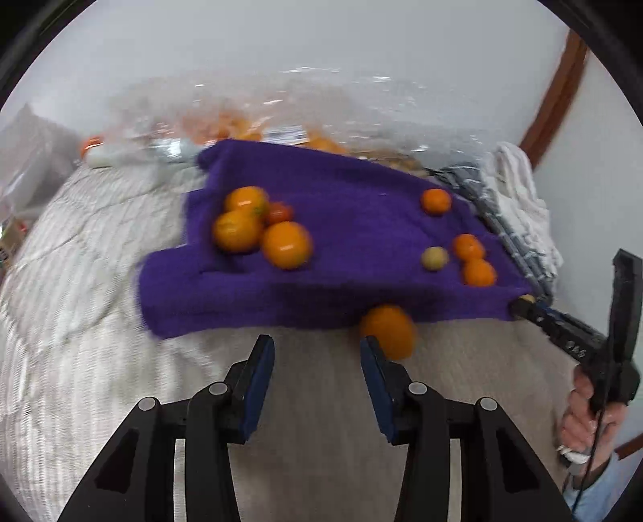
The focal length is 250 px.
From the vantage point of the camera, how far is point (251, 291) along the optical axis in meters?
0.125

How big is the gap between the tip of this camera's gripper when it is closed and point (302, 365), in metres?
0.024

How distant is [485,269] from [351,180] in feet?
0.630

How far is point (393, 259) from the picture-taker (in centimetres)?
22.5

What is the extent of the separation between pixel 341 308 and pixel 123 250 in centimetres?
17.6

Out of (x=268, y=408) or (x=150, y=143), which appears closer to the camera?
(x=268, y=408)

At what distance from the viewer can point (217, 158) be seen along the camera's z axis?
0.224 meters

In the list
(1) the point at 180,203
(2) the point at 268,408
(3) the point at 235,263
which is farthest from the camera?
(1) the point at 180,203

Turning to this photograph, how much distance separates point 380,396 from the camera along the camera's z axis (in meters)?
0.080

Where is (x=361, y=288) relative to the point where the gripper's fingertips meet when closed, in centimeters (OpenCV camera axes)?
(2.5, -2.9, 1.5)

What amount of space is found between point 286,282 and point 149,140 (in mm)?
265

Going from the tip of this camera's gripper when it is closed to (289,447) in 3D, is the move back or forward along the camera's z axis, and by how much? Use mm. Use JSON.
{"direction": "back", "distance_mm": 22}

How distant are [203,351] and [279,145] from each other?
23.6cm

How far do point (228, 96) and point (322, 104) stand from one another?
0.489ft

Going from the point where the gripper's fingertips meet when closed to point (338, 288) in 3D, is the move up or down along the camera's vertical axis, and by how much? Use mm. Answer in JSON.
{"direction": "up", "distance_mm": 29}

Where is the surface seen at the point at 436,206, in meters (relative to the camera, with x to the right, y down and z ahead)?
(0.158, -0.098, 0.297)

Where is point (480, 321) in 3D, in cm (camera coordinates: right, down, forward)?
(16.8, 4.4, 21.4)

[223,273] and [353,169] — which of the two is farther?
[353,169]

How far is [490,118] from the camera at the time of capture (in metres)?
0.384

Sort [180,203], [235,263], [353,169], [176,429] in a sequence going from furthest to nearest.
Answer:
[353,169]
[180,203]
[235,263]
[176,429]

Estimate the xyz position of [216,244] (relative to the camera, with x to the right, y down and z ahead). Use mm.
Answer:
(-67, -22, 152)

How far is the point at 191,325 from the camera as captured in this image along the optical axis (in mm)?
129

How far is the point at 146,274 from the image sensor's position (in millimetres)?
108

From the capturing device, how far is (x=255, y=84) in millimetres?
288

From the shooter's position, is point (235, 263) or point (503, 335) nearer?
point (235, 263)

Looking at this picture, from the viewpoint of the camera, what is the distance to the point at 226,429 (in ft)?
0.201

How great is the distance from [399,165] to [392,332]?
332 millimetres
